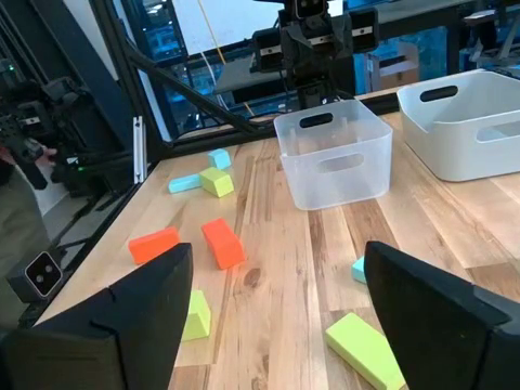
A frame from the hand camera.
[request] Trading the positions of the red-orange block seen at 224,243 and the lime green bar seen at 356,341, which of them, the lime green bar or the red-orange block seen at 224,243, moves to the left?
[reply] the lime green bar
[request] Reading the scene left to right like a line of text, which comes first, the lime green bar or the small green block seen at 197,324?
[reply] the small green block
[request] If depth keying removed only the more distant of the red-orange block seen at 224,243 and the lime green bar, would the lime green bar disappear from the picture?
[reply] no
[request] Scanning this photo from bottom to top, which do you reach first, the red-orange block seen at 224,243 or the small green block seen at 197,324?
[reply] the small green block
